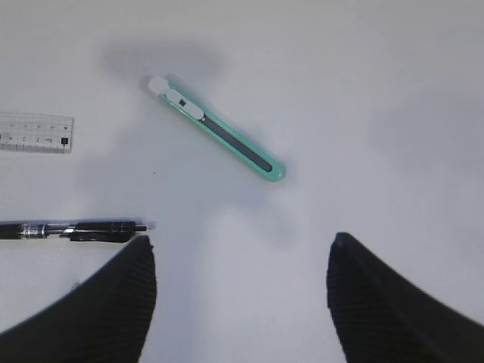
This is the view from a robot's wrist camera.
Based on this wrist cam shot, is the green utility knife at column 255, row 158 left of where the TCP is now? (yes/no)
no
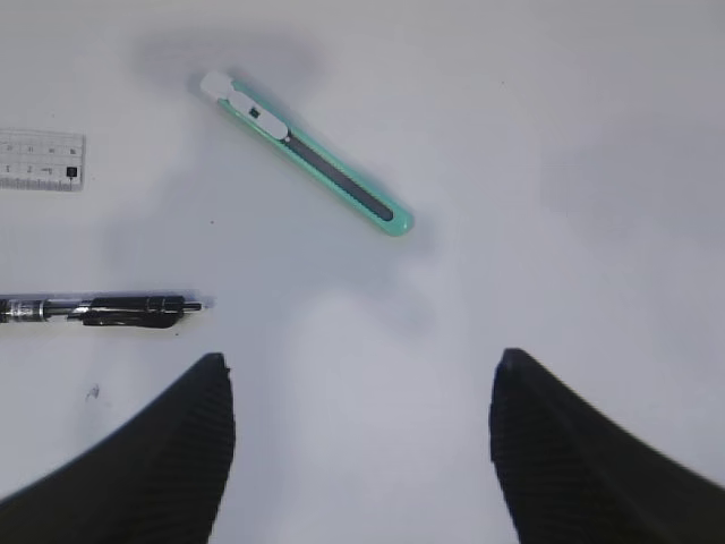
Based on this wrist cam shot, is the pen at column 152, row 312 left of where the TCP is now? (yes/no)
yes
